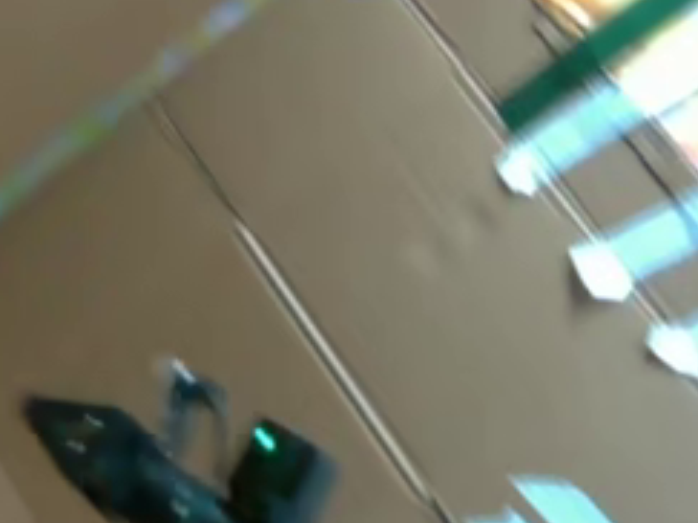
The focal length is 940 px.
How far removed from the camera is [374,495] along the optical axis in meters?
1.088

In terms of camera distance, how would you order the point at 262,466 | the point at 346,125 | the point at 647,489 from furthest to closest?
the point at 346,125, the point at 647,489, the point at 262,466

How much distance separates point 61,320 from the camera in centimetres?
115.8

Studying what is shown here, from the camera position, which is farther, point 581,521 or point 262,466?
point 581,521

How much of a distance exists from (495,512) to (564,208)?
338 mm

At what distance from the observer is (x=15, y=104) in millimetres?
987

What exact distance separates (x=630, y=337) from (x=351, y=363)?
29.0 centimetres

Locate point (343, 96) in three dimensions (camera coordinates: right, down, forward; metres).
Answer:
(-0.012, -0.191, 1.124)

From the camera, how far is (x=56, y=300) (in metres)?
1.160

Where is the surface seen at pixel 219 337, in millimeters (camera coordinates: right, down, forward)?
(-157, 92, 1124)

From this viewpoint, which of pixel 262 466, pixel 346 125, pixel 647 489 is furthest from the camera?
pixel 346 125

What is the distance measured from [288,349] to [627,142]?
42.3cm

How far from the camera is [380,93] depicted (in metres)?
1.118

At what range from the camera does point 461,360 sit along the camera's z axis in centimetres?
108.5

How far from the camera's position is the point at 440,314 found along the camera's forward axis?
42.96 inches

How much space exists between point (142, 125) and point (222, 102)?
107 mm

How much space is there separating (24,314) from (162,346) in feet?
0.647

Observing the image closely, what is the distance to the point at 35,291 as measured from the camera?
1.165 m

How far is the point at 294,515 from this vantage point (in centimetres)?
67.3

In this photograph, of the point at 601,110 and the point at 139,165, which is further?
the point at 139,165

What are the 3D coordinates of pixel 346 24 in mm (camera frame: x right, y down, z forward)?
(-9, -276, 1131)

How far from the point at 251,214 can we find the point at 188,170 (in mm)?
98
